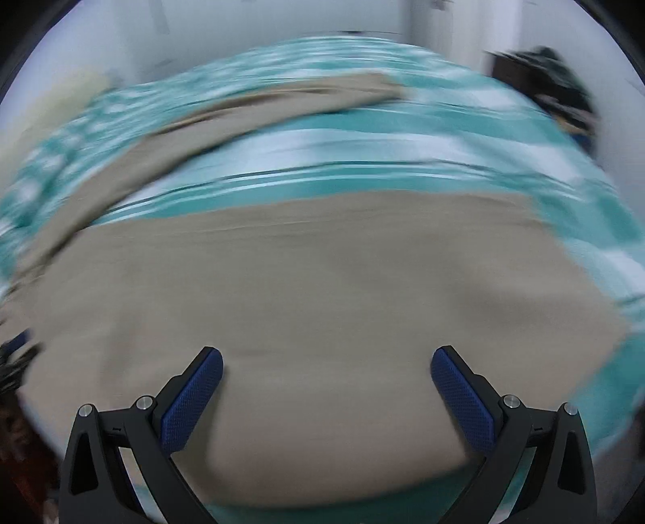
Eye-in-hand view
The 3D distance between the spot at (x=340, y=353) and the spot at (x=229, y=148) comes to 10 in.
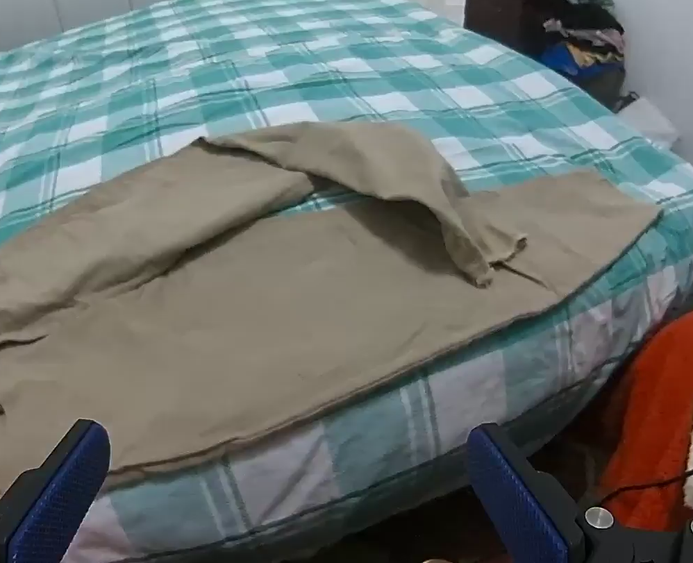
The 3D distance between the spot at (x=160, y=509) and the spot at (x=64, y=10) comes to 94 in.
